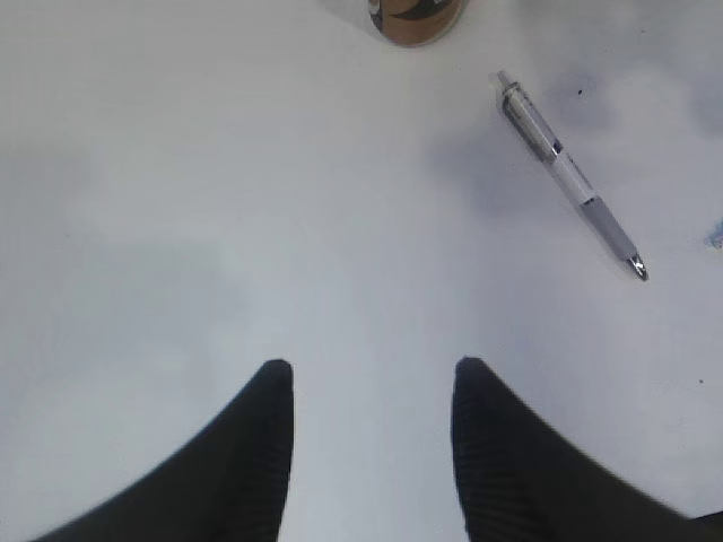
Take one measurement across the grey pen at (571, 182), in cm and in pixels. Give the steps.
True size ≈ 14.8 cm
Opposite edges: (497, 79), (643, 280)
Size in pixels = √((643 − 497)² + (280 − 79)²) = 248 px
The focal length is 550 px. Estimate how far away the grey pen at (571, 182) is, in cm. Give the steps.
Distance from the camera = focal length × true size ÷ size in pixels = 550 × 14.8 ÷ 248 = 32.8 cm
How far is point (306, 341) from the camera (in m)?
0.334
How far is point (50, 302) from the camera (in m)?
0.349
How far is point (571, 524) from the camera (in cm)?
6.4
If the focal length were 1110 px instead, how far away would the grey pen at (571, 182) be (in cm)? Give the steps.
Distance from the camera = focal length × true size ÷ size in pixels = 1110 × 14.8 ÷ 248 = 66.2 cm
